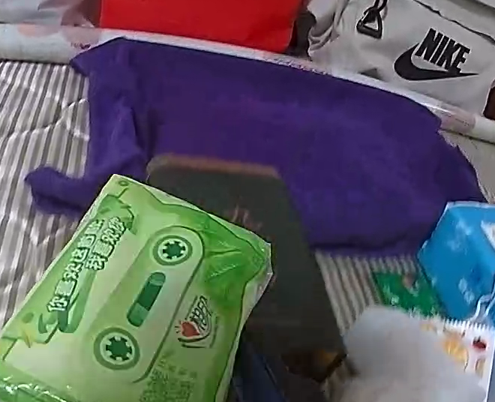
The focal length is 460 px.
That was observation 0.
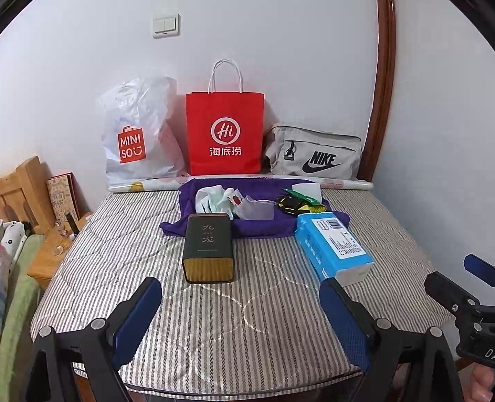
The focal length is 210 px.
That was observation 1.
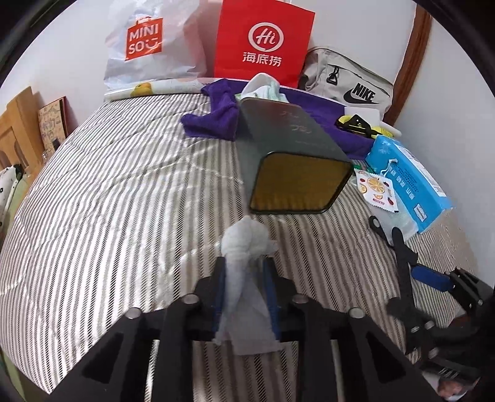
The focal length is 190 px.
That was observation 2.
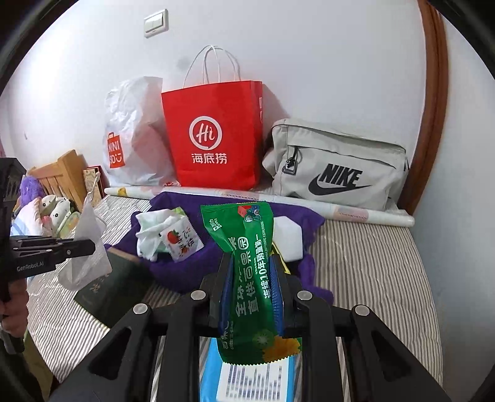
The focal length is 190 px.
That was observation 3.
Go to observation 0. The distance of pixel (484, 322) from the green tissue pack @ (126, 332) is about 272 mm.
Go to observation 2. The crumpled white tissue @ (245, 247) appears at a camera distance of 118 mm.
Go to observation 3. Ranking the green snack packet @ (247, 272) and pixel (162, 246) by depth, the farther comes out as pixel (162, 246).
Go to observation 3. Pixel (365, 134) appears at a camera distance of 342 mm.
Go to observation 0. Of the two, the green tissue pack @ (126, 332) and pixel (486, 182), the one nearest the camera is the green tissue pack @ (126, 332).
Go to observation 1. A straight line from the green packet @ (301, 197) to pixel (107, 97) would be 625 mm long.
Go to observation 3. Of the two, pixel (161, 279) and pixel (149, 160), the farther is pixel (149, 160).
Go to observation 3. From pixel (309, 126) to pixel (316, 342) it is 396 mm.
